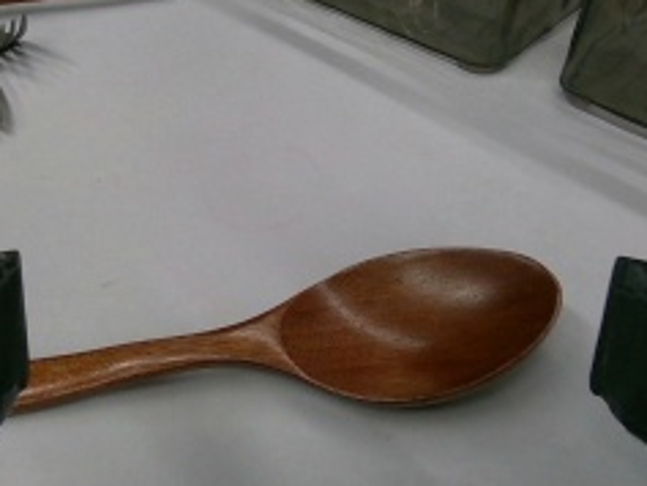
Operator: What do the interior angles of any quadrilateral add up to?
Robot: 360 degrees
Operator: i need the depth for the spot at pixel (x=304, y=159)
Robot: ~20.3 cm.
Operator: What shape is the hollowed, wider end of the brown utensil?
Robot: It is a rounded oval.
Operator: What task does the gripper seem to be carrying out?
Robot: The gripper seems to be reaching to pick up a utensil from the white surface.
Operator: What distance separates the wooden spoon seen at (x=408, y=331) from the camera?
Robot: ~14.6 cm.
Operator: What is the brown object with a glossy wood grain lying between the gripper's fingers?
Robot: It is a wooden spoon.
